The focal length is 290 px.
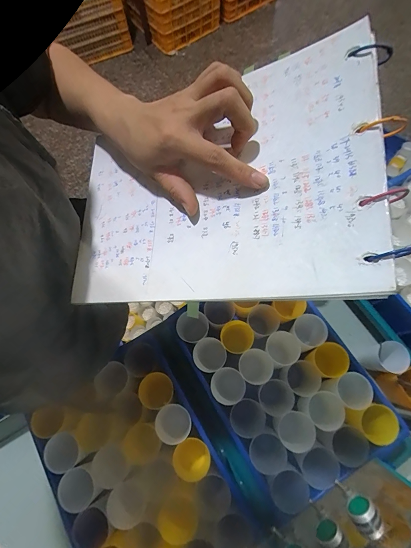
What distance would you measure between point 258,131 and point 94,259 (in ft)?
0.665

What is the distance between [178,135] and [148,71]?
1847 millimetres

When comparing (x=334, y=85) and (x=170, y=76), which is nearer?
(x=334, y=85)

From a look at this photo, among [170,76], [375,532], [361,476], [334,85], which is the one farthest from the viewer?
[170,76]

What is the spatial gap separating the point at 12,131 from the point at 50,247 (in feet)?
0.328

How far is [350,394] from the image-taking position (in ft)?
1.762

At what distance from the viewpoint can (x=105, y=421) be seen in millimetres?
522

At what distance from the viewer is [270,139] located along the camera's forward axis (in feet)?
0.754

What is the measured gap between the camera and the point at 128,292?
10.69 inches

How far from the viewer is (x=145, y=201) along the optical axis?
0.286 metres

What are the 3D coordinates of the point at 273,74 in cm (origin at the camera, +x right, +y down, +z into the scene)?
(5.7, -16.6, 23.9)

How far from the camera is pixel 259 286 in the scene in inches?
8.30

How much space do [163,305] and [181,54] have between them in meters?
1.495

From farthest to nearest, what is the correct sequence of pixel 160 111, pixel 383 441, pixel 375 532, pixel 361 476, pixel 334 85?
1. pixel 383 441
2. pixel 361 476
3. pixel 375 532
4. pixel 160 111
5. pixel 334 85

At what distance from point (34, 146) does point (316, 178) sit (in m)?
0.237

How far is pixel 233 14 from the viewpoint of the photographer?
1639 millimetres

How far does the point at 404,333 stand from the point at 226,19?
195.8 cm

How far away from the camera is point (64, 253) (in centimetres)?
28.9

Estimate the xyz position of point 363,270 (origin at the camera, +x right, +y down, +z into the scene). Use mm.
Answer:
(97, -2, 177)

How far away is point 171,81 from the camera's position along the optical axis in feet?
5.470

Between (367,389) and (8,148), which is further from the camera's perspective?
(367,389)

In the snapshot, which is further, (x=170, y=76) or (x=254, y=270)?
(x=170, y=76)

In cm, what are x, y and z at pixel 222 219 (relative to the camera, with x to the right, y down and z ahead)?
(1.4, -4.5, 24.0)
